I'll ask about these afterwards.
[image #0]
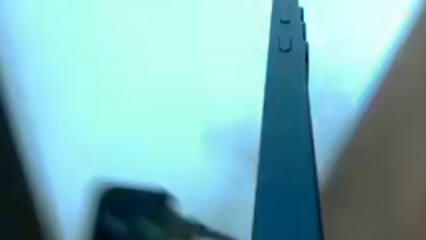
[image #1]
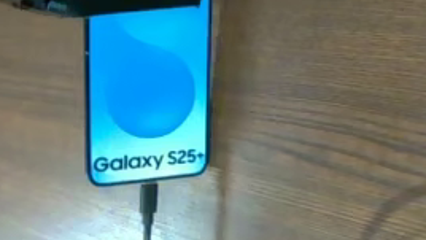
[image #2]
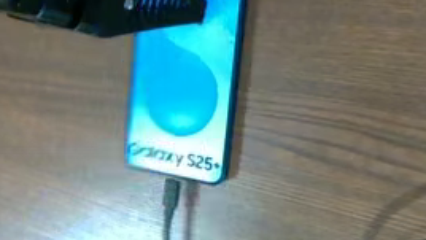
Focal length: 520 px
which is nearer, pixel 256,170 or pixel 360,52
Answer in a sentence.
Checking pixel 256,170 against pixel 360,52, the one with less depth is pixel 360,52.
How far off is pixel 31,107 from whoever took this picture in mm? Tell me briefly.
Along the camera's viewing axis, pixel 31,107 is 460 millimeters out.
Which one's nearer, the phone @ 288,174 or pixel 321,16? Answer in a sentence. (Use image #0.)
Of the phone @ 288,174 and pixel 321,16, the camera is closer to the phone @ 288,174.
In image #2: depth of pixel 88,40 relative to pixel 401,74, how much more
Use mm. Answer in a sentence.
Compared with pixel 401,74, pixel 88,40 is farther from the lens by 146 millimeters.
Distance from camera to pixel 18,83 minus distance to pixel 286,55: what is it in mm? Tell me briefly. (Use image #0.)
The range offset of pixel 18,83 beyond pixel 286,55 is 386 millimeters.
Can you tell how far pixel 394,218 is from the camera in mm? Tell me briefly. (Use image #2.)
Pixel 394,218 lies at roughly 276 millimeters from the camera.
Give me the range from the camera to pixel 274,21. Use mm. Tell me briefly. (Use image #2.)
The scene depth at pixel 274,21 is 315 millimeters.
